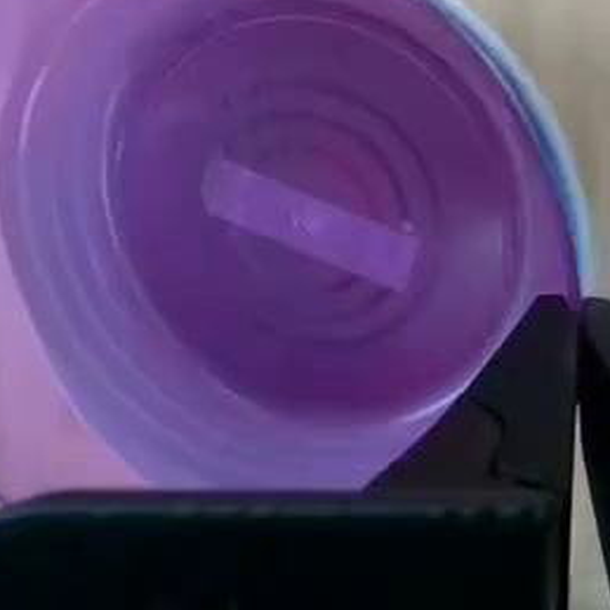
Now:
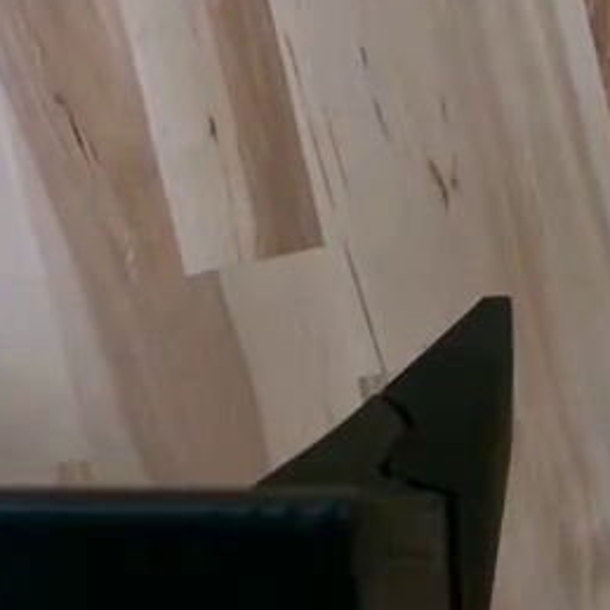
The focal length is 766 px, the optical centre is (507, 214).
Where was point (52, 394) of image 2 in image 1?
out of view
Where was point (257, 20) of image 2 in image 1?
out of view
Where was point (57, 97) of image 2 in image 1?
out of view
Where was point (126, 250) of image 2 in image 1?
out of view
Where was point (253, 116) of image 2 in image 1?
out of view
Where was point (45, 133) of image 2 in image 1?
out of view
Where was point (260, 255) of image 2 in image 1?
out of view
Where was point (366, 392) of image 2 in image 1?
out of view
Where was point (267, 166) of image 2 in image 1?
out of view
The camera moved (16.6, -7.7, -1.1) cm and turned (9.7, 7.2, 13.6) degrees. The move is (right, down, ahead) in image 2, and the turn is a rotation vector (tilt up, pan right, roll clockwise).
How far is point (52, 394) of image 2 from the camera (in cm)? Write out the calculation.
Match in image 1: out of view, so can't triangulate
Depth ≈ 23.1 cm
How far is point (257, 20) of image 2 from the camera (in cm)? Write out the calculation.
Match in image 1: out of view, so can't triangulate
Depth ≈ 22.0 cm
